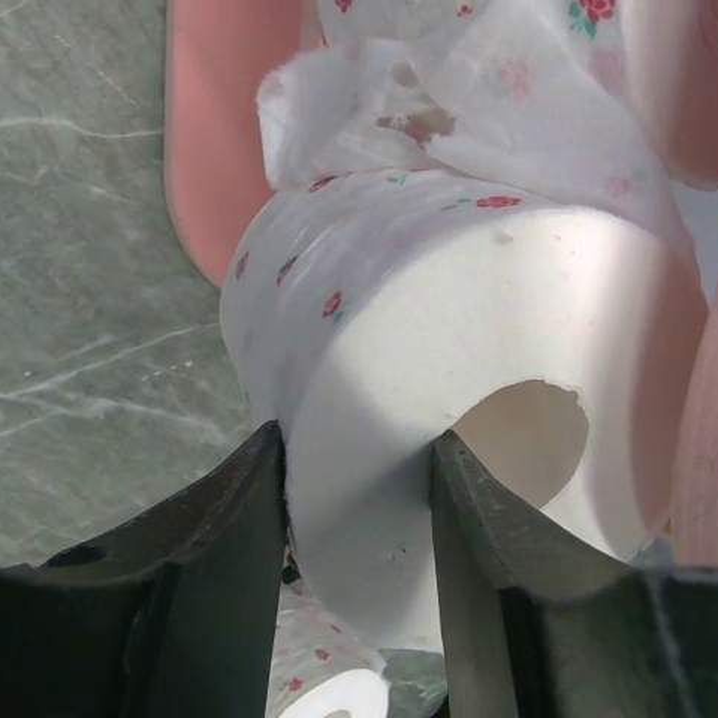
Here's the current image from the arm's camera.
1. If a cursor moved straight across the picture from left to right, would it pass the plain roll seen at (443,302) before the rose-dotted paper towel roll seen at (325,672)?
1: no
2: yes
1
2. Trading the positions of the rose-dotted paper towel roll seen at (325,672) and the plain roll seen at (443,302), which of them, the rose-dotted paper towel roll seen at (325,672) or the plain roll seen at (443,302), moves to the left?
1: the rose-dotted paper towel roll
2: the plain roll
2
